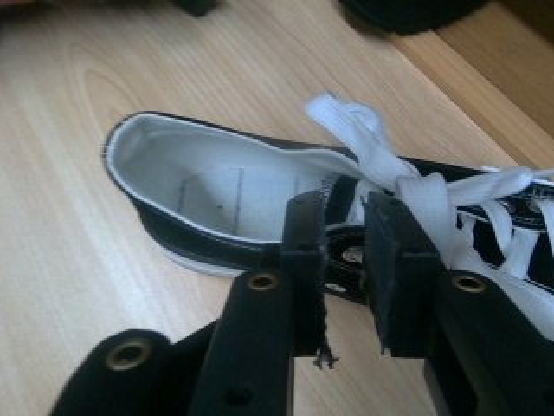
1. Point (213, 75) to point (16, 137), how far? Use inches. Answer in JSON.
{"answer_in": 5.1}
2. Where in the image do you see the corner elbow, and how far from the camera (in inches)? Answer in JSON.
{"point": null, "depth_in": null}
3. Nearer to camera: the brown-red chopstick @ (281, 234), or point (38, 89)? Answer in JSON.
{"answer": null}
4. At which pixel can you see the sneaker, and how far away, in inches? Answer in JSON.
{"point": [225, 203], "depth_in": 8.0}
